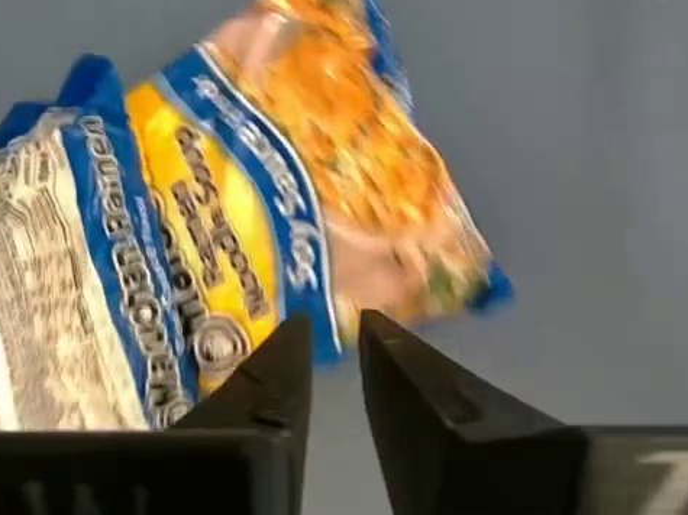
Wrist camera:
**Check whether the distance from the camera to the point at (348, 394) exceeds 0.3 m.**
no

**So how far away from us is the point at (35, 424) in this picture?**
0.150 m

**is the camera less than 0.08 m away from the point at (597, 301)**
no

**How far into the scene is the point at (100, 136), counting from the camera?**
0.136 m

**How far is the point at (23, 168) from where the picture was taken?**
0.136 m

